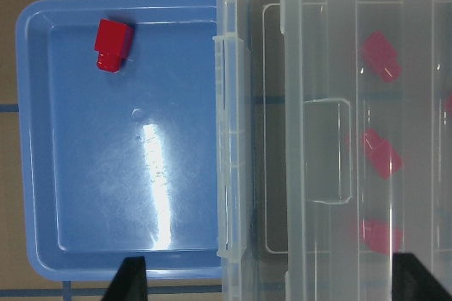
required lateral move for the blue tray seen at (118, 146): left
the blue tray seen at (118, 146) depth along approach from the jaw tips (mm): 337
